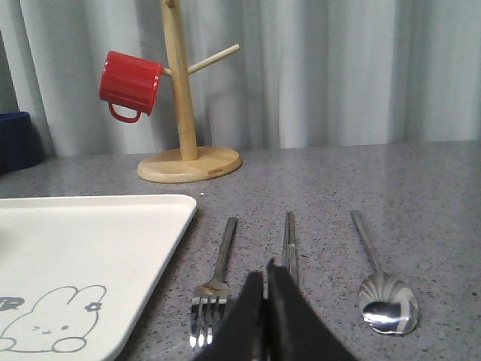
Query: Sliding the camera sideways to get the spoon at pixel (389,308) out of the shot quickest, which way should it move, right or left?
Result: Left.
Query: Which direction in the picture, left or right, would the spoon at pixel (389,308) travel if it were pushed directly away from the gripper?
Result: Right.
